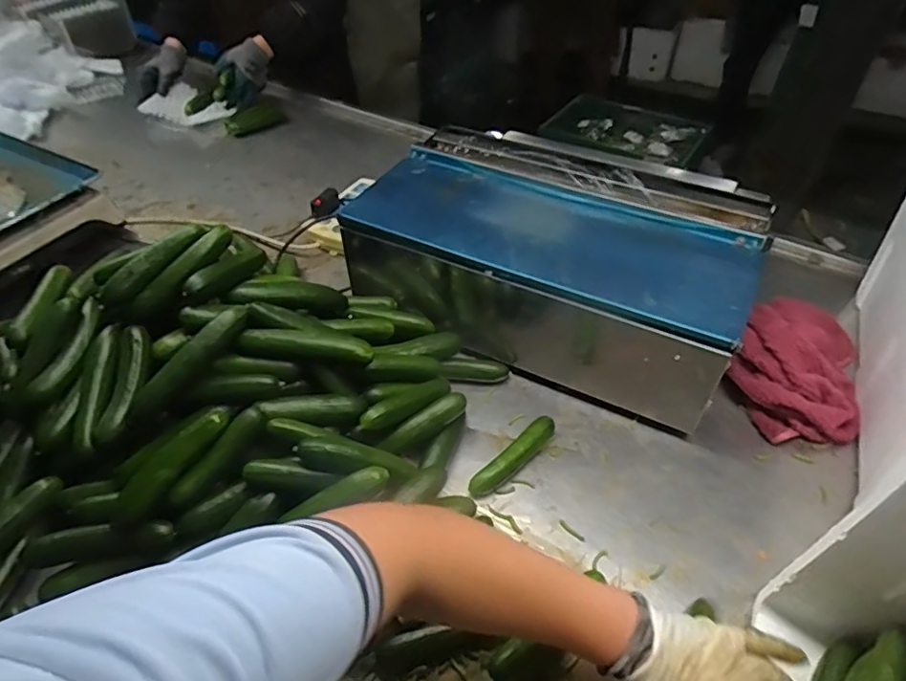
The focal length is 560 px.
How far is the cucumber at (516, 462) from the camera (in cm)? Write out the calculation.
Opposite edges: (471, 496), (554, 421)
Actual size ~ 13.0 cm
Size in pixels = sqrt((554 - 471)**2 + (496 - 421)**2) = 112 px
Distance from the camera = focal length * actual size / size in pixels = 560 * 13.0 / 112 = 65.0 cm
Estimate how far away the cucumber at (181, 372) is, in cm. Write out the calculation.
Opposite edges: (243, 306), (130, 422)
Actual size ~ 17.1 cm
Size in pixels = sqrt((243 - 130)**2 + (422 - 306)**2) = 162 px
Distance from the camera = focal length * actual size / size in pixels = 560 * 17.1 / 162 = 59.1 cm
